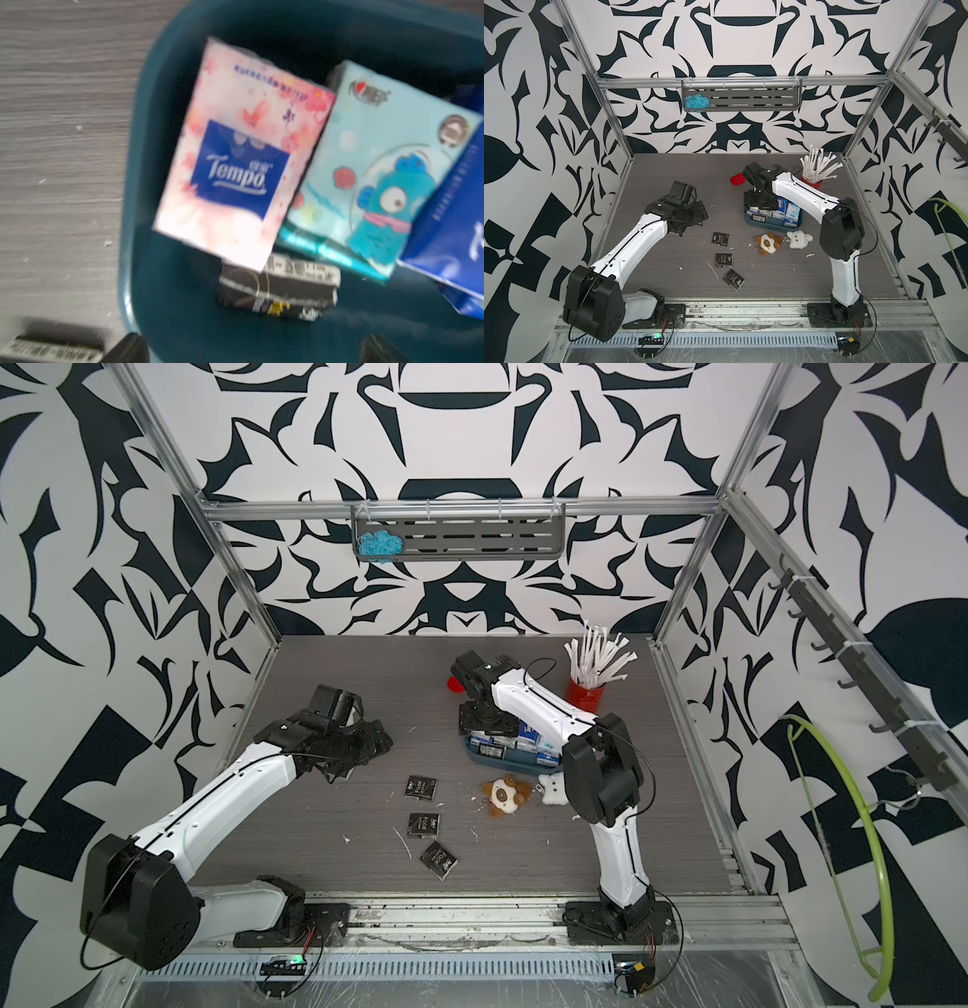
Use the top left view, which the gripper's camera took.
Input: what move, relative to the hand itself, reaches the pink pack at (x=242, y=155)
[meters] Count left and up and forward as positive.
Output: (0.009, 0.053, 0.034)
